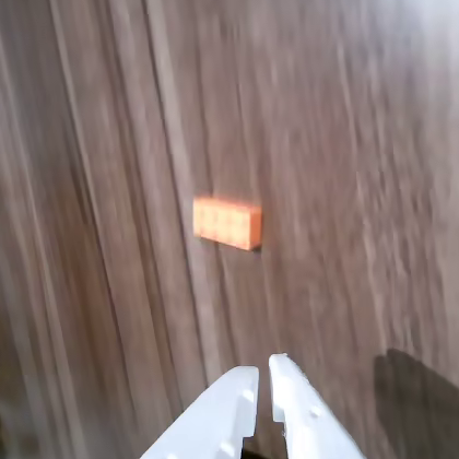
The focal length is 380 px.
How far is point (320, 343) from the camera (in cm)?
15.0
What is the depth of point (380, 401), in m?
0.139
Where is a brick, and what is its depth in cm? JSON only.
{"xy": [227, 221], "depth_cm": 16.5}
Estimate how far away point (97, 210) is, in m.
0.235
